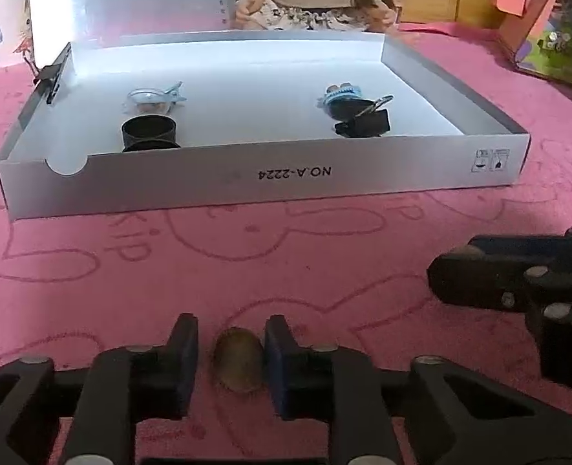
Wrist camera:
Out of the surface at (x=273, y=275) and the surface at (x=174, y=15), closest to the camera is the surface at (x=273, y=275).
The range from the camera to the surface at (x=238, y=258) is 21.4 centimeters.
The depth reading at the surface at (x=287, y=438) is 14.7 centimeters.
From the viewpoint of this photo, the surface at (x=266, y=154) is 23.0 centimeters away.
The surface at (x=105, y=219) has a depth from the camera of 22.7 centimeters.
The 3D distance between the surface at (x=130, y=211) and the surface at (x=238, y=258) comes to 6.3 centimeters.
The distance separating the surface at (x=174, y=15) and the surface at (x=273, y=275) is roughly 37.7 centimeters.
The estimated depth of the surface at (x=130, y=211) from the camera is 23.2 centimeters.
